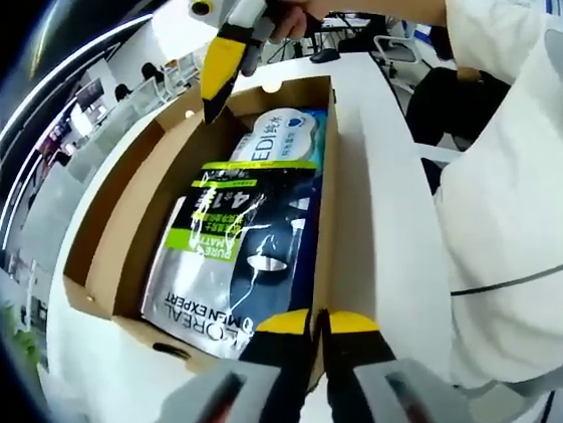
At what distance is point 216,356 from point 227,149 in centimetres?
24.8

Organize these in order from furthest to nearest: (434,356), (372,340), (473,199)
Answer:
(473,199), (434,356), (372,340)

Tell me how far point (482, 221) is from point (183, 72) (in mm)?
4666

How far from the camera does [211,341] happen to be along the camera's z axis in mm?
116

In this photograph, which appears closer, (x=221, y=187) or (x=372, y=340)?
(x=372, y=340)

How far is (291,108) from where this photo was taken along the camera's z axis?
0.854 ft

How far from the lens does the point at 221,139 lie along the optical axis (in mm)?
269

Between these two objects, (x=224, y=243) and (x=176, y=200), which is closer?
(x=224, y=243)

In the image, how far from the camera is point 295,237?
5.58 inches

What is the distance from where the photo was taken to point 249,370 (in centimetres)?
5.7

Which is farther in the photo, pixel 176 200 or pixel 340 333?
pixel 176 200

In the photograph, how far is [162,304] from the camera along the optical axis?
0.139m

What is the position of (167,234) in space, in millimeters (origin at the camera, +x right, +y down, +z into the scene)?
(-108, 20, 176)

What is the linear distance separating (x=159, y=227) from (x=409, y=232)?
245mm

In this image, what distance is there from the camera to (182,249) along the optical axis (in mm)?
162

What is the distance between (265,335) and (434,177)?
12.77 inches

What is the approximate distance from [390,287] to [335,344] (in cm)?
11.5

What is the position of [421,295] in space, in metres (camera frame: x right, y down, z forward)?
(0.120, 0.074, 0.144)

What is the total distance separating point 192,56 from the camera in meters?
3.220

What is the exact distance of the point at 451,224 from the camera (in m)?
0.170

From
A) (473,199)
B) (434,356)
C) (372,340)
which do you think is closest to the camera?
(372,340)

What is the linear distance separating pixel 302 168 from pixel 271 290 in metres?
0.102

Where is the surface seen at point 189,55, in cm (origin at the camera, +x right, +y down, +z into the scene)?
(-202.9, -315.7, 316.5)
